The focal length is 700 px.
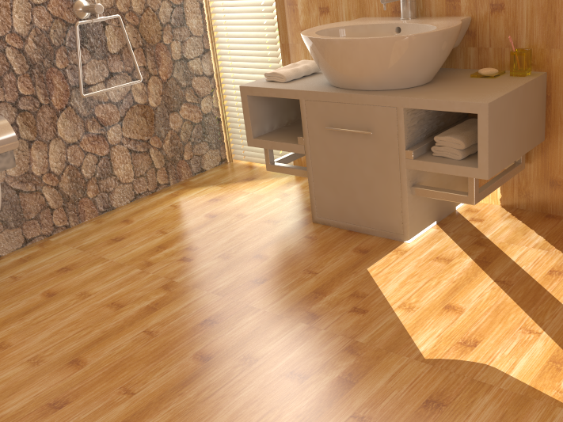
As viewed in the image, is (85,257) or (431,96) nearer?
(431,96)

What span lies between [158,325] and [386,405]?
873 mm

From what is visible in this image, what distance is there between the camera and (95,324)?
7.83ft

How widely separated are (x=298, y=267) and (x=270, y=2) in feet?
4.72

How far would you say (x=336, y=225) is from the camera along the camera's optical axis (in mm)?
2911

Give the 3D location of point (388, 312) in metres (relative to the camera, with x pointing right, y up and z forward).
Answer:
(0.34, -0.32, 2.22)

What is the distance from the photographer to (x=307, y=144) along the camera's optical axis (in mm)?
2860

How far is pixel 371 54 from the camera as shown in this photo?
2508 mm

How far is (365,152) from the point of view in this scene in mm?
2677

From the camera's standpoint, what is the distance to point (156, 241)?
3006 millimetres

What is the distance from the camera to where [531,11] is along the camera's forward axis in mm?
2572

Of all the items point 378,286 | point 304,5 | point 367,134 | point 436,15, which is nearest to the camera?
point 378,286

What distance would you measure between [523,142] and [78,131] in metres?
1.91

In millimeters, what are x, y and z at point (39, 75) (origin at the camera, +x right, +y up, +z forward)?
(-1010, 566, 3015)

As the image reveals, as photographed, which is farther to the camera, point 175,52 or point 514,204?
point 175,52

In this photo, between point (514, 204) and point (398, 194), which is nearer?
point (398, 194)

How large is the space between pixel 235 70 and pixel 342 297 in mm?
1741

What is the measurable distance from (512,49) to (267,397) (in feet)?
5.41

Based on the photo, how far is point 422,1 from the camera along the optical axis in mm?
2853

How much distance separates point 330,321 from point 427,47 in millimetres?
1035

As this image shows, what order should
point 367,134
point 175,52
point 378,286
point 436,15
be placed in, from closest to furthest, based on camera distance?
point 378,286 < point 367,134 < point 436,15 < point 175,52

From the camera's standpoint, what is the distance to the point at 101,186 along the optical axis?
333 cm

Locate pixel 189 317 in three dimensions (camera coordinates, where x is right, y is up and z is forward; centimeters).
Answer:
(-31, -35, 235)
